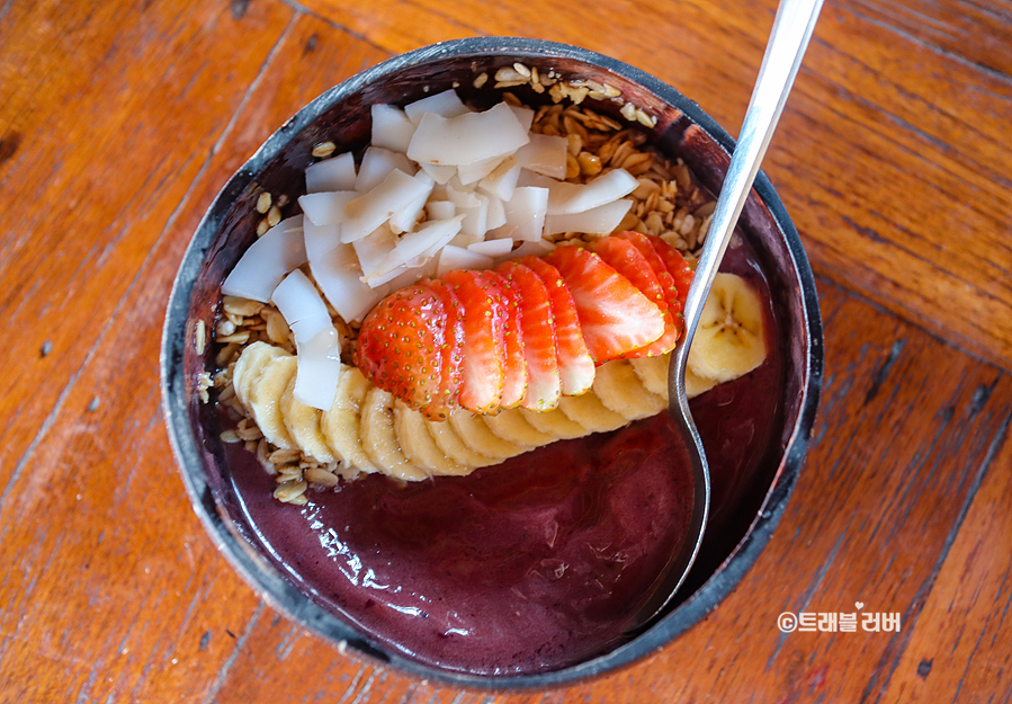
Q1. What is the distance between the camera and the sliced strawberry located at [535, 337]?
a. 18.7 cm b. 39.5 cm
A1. a.

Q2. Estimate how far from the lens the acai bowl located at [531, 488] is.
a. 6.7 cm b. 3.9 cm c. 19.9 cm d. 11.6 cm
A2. c.

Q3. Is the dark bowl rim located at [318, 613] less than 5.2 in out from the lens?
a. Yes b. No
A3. b.

